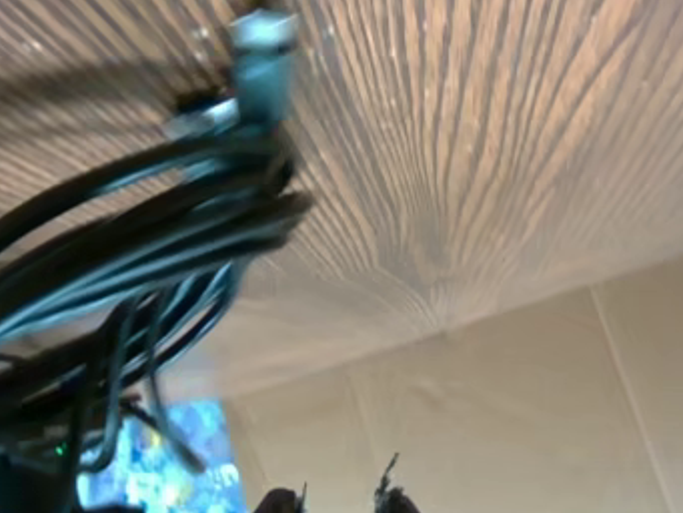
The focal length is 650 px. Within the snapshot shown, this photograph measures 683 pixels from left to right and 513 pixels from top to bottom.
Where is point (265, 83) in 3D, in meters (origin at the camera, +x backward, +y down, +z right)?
(-0.135, -0.035, -0.016)

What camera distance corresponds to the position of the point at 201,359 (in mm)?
502

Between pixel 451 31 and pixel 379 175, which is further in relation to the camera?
pixel 379 175

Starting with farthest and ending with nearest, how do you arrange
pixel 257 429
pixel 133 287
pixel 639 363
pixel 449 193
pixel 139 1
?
pixel 257 429 > pixel 639 363 > pixel 449 193 > pixel 133 287 > pixel 139 1

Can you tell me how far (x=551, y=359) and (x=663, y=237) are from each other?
0.34 m

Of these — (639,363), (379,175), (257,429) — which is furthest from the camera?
(257,429)

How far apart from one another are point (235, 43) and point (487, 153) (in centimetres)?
12.6

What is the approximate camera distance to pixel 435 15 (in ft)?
0.44

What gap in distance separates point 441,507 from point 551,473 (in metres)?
0.16

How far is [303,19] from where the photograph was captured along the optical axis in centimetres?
12.1

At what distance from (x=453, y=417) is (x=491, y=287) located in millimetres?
399

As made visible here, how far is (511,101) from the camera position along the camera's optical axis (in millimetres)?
187

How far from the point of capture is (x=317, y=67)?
0.457 feet

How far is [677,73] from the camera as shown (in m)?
0.20

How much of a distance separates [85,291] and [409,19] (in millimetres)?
86

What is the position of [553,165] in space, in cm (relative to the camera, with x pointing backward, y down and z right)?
(-26.5, -3.7, 8.6)

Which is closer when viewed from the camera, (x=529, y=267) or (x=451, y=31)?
(x=451, y=31)

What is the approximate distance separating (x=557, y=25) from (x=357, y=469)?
0.89m

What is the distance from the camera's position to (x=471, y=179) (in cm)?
25.0

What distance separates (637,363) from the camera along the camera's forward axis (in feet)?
2.91

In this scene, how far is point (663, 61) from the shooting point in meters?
0.19

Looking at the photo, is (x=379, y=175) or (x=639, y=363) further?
(x=639, y=363)

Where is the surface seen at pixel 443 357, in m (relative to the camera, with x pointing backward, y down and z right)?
(-0.952, 0.149, 0.151)
